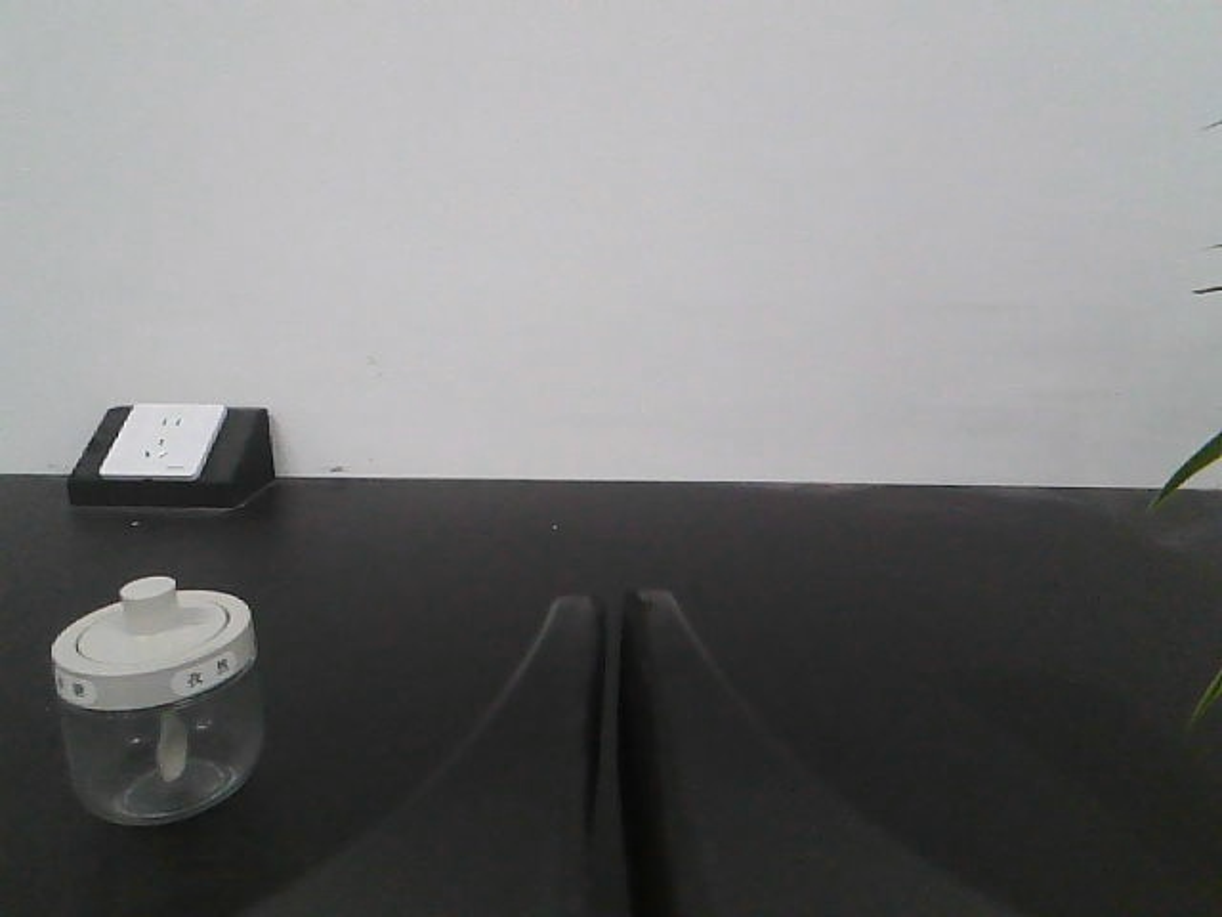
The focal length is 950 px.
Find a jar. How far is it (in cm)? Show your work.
Pixel: (157, 700)
Endpoints: (145, 577), (174, 820)
Apparent span = sqrt((174 - 145)^2 + (820 - 577)^2) = 245 px
Actual span: about 10.4 cm
Distance = focal length * actual span / apparent span = 950 * 10.4 / 245 = 40.3 cm
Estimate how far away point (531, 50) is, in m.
0.782
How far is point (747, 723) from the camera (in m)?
0.088
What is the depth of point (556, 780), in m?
0.077
